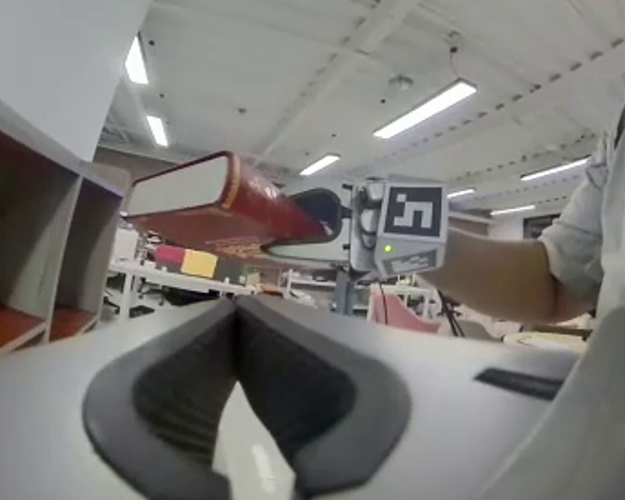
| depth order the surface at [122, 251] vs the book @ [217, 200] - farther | the surface at [122, 251] |
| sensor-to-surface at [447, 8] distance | 141.2 centimetres |
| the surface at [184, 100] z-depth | 265.5 centimetres |
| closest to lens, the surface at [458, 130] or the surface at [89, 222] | the surface at [89, 222] |
